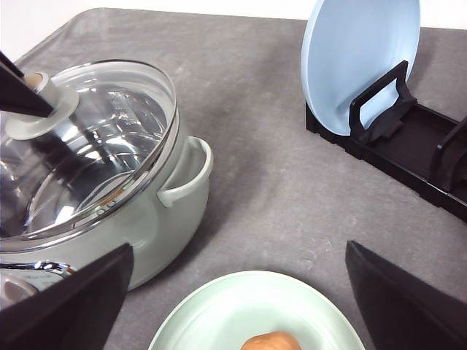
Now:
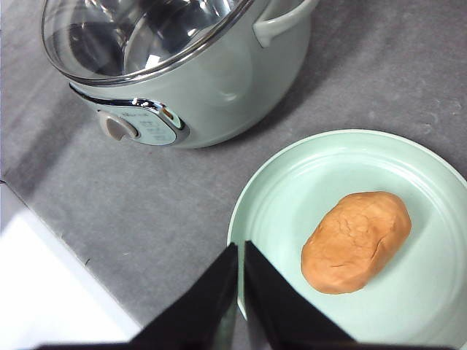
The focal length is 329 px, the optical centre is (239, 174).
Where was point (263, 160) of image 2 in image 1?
[171, 304]
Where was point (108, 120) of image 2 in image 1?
[6, 283]
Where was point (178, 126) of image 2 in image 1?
hidden
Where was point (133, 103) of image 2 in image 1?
[36, 266]
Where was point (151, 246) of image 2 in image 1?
out of view
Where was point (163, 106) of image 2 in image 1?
[68, 265]
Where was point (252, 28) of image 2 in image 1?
[156, 195]
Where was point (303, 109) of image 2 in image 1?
[208, 250]
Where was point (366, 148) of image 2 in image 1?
[263, 287]
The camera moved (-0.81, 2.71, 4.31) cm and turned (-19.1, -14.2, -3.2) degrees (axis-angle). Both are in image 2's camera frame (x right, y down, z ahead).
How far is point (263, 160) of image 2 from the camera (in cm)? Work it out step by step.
Same point in image 1: (171, 304)
Lens distortion: small
Without the rotation = (171, 304) rotated by (19.1, 14.2, 3.2) degrees = (252, 185)
Disparity in y = 185 - 160 = 25 px
Pixels from centre = 185 - 174 = 11 px
Depth = (focal length * move down - pixels from centre * move ahead) / disparity = (329 * 2.71 - 11 * 4.31) / 25 = (891.59 - 47.41) / 25 = 844.18 / 25 = 33.8 cm
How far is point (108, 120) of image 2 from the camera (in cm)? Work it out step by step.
Same point in image 1: (6, 283)
Lens distortion: small
Without the rotation = (6, 283) rotated by (19.1, 14.2, 3.2) degrees = (117, 154)
Disparity in y = 154 - 120 = 34 px
Pixels from centre = 154 - 174 = -20 px
Depth = (focal length * move down - pixels from centre * move ahead) / disparity = (329 * 2.71 - (-20) * 4.31) / 34 = (891.59 - (-86.2)) / 34 = 977.79 / 34 = 28.8 cm
